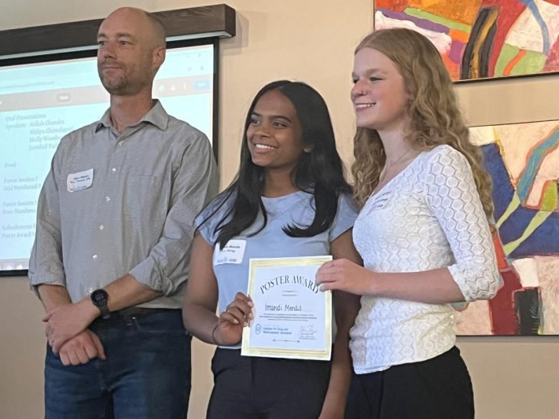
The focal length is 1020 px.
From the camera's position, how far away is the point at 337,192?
6.65 ft

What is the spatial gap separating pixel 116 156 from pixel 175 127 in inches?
5.8

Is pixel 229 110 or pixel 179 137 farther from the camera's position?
pixel 229 110

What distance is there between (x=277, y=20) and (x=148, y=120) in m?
2.87

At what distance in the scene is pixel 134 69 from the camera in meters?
2.36

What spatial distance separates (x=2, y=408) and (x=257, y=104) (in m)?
3.84

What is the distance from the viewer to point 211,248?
2141mm

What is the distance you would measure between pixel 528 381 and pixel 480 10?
1.71 meters

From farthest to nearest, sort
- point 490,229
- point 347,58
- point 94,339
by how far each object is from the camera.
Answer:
point 347,58 → point 94,339 → point 490,229

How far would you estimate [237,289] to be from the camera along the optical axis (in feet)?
6.69

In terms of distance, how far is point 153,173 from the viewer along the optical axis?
7.60 feet

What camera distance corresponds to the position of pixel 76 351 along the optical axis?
85.3 inches

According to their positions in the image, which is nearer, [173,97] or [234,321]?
[234,321]

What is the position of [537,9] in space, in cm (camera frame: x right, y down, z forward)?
(117, -91, 459)

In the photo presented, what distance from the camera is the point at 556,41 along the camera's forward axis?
179 inches

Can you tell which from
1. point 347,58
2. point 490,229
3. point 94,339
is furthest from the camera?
point 347,58

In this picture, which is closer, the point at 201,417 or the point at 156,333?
the point at 156,333

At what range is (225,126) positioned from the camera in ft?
16.8

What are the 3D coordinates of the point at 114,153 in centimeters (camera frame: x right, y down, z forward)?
(-38, -13, 236)

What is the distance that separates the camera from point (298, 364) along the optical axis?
1913mm

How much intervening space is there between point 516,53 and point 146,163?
8.98 feet

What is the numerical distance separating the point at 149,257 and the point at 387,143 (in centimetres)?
60

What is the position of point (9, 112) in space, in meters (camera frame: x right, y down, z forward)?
(-1.45, -0.52, 5.62)
